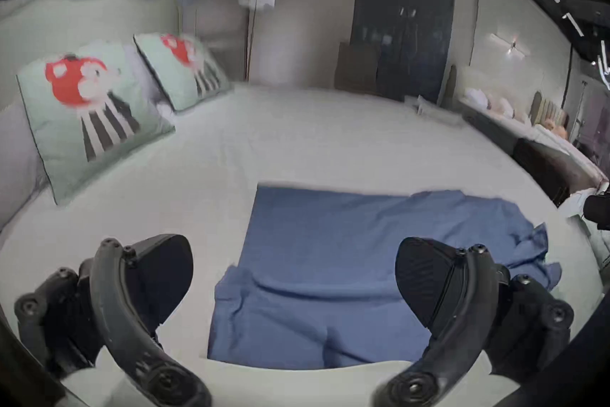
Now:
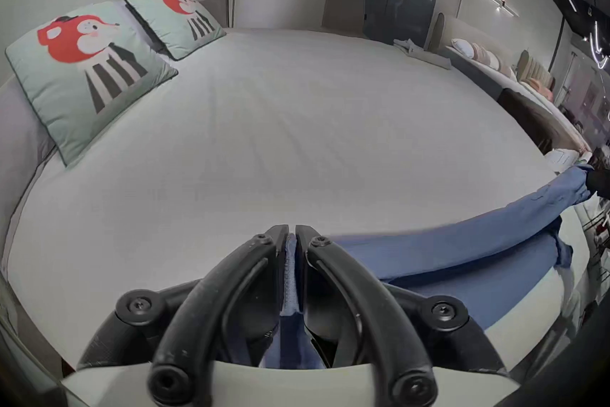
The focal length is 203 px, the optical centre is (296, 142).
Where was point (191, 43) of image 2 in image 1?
[195, 97]
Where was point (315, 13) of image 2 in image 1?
[328, 70]
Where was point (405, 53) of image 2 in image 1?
[414, 113]
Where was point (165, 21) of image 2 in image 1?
[170, 71]
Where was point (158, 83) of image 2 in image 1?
[151, 138]
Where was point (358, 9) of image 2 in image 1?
[369, 65]
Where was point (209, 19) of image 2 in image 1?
[217, 72]
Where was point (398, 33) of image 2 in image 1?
[411, 87]
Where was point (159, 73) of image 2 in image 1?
[153, 129]
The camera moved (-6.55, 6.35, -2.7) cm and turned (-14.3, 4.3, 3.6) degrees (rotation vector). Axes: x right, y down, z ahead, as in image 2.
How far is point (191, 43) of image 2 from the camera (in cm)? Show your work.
Same point in image 1: (195, 97)
Lens distortion: too large to triangulate
Depth by eye ≈ 68.0 cm
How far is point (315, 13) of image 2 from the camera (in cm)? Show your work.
Same point in image 1: (328, 70)
Lens distortion: too large to triangulate
Depth by eye ≈ 225.0 cm
